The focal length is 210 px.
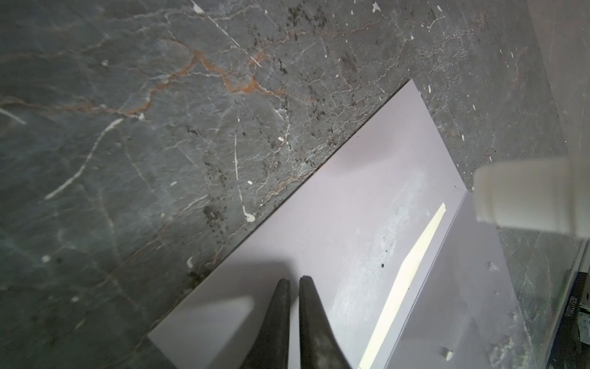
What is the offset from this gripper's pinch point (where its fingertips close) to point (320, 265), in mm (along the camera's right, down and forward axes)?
(14, -6, 14)

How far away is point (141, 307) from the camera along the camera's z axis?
0.07 metres

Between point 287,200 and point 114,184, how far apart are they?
0.07m

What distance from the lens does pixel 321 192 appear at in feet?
0.38

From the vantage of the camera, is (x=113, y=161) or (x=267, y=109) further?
(x=267, y=109)

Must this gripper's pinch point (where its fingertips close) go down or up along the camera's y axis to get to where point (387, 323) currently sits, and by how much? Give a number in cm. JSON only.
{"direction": "down", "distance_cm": 3.3}

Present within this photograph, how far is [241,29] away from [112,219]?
9.8 cm

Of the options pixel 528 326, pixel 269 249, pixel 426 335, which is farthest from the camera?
pixel 528 326

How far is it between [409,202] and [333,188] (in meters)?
0.07

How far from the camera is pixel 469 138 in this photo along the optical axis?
210 millimetres

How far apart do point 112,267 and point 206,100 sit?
69mm

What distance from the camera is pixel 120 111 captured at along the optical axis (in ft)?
0.25

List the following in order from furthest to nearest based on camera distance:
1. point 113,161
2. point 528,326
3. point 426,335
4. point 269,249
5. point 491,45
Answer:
point 491,45
point 528,326
point 426,335
point 269,249
point 113,161

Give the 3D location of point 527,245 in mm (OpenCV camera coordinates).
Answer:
(278, 79, 245)

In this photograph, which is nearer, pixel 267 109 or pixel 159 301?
pixel 159 301

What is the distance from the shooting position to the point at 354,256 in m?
0.12

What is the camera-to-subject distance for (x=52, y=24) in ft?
0.23

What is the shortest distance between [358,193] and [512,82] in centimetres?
35.5

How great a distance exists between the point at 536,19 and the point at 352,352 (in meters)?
0.71

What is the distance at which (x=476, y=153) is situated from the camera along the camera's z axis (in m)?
0.21

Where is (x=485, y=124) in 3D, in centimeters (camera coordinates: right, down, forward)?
(21.6, -5.2, 23.3)

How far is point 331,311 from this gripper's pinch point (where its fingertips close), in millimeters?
29

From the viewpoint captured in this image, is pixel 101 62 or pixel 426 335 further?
pixel 426 335

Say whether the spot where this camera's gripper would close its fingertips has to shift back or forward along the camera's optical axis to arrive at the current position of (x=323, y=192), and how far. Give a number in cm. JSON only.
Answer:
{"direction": "forward", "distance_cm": 2.2}

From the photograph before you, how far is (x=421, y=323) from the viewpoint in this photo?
133 millimetres

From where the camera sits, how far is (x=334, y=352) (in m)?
0.06

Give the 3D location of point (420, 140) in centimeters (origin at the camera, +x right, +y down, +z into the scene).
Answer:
(10.1, -2.5, 16.6)
